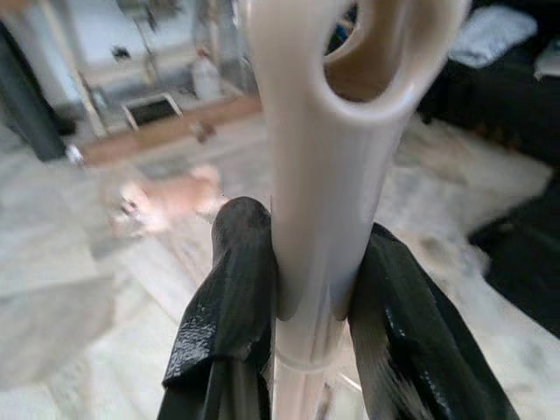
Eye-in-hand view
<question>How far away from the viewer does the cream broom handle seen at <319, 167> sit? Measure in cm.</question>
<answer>around 6.0 centimeters</answer>
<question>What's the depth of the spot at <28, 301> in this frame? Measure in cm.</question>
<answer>around 98.9 centimeters</answer>
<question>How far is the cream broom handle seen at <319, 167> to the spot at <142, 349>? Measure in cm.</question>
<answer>around 95.6 centimeters</answer>
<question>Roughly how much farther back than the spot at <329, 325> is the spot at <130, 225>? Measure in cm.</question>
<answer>around 111.0 centimeters</answer>
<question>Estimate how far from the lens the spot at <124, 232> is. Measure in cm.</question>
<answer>around 117.4 centimeters</answer>
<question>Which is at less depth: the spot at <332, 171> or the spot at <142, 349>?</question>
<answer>the spot at <332, 171></answer>
